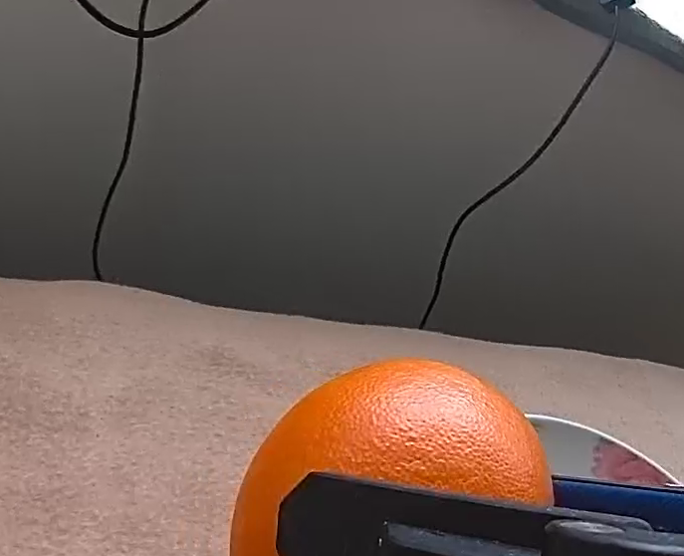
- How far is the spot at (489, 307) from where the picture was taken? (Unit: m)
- 0.483 m.
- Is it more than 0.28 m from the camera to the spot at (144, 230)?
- Yes.
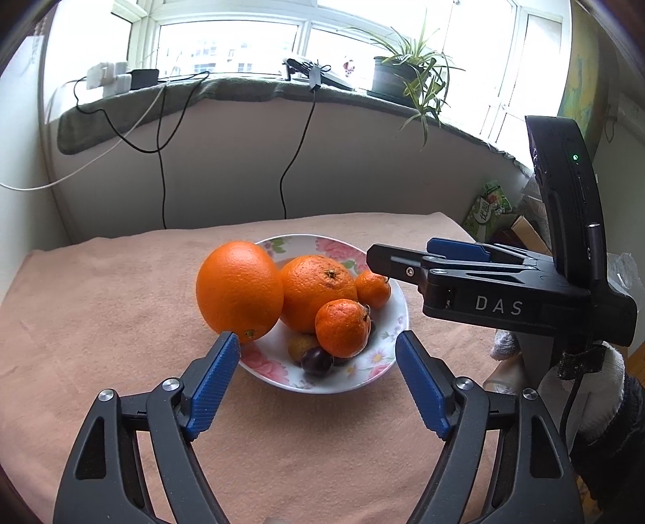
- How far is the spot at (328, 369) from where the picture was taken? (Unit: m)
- 0.167 m.
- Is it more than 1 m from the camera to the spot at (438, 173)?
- No.
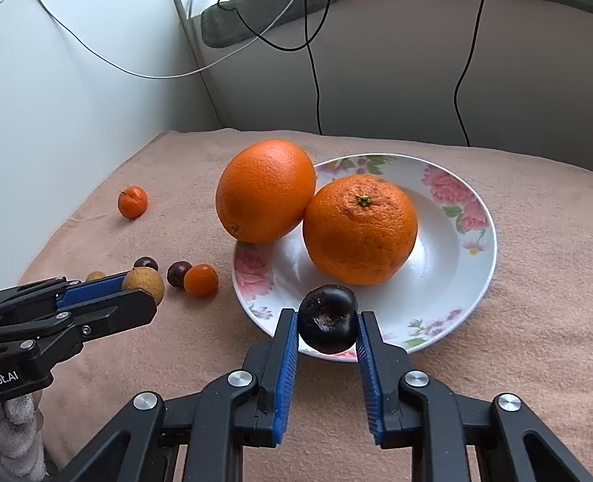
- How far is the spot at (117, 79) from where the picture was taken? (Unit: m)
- 0.416 m.
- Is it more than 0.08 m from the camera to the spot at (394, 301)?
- Yes.
